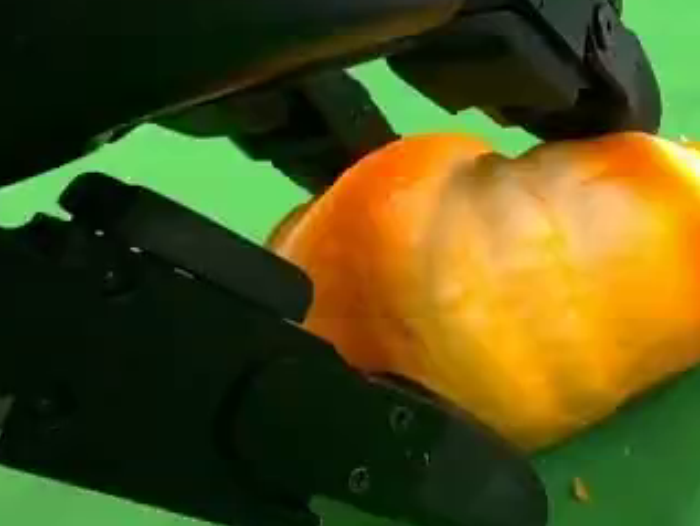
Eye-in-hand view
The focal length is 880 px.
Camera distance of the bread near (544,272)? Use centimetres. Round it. 13 cm
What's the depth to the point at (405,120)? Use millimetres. 295 mm
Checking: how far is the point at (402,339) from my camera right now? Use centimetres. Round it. 14 cm
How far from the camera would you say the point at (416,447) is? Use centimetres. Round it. 11 cm
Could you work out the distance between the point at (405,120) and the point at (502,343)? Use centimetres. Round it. 17 cm
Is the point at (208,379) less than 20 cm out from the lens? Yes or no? Yes
